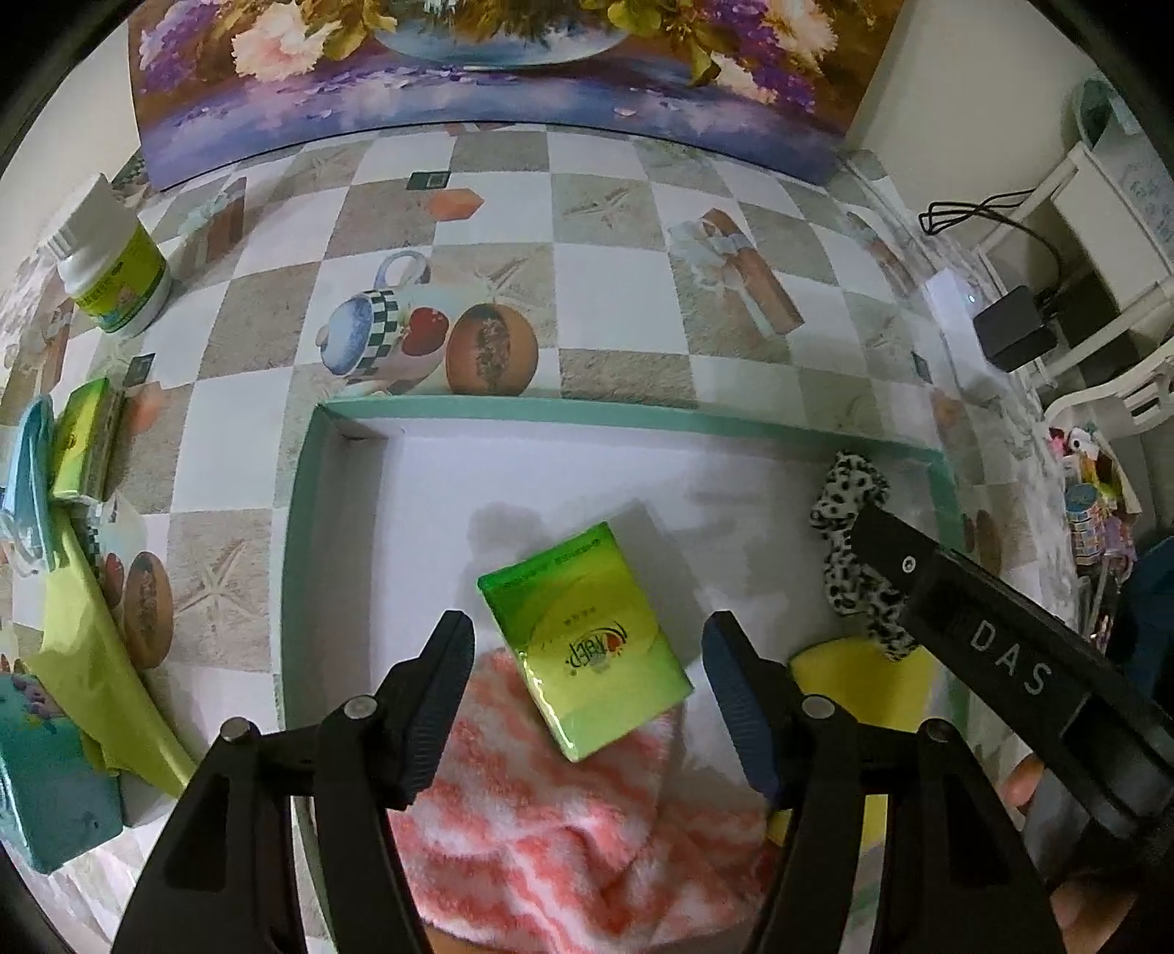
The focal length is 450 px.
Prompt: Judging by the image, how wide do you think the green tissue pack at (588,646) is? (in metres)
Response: Around 0.046 m across.

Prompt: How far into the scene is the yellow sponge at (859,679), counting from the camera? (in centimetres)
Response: Roughly 14.5 cm.

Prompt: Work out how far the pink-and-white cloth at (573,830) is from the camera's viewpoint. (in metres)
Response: I'd estimate 0.114 m.

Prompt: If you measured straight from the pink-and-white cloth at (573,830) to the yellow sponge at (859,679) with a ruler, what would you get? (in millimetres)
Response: Estimated: 121 mm.

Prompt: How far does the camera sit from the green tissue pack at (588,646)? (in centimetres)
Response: The green tissue pack at (588,646) sits about 13.1 cm away.

